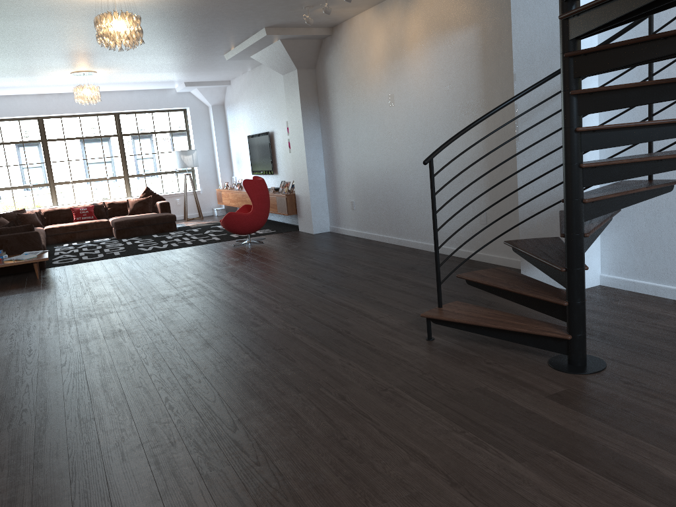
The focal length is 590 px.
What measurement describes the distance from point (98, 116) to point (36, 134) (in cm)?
132

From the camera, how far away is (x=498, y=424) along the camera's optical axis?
268 centimetres

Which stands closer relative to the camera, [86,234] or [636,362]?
[636,362]

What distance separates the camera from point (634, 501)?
2.05m

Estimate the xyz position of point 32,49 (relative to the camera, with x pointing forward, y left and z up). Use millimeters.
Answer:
(7910, 4125, 2752)

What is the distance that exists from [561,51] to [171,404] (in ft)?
9.16

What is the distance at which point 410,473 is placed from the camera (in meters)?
2.35

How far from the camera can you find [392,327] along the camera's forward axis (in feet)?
13.9

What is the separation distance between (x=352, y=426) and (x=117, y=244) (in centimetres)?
850

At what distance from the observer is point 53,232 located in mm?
11113

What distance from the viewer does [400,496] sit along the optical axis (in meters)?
2.21

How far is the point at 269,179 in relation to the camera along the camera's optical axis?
11.7 meters

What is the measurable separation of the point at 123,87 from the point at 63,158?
6.95 feet

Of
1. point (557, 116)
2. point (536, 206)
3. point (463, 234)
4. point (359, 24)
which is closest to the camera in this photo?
point (557, 116)

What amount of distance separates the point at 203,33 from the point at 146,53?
1.49m

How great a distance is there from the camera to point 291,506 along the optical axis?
2.21m

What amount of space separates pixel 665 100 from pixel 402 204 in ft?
15.4

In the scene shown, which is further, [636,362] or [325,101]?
[325,101]

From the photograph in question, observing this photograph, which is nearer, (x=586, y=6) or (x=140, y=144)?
(x=586, y=6)

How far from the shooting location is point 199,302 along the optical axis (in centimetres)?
553

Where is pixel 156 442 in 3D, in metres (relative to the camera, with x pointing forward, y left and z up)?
(2.82, 0.87, -0.91)

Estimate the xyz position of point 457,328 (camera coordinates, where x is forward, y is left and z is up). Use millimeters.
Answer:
(3744, -766, -479)

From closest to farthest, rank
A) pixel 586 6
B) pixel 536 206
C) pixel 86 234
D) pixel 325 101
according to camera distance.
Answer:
pixel 586 6 < pixel 536 206 < pixel 325 101 < pixel 86 234
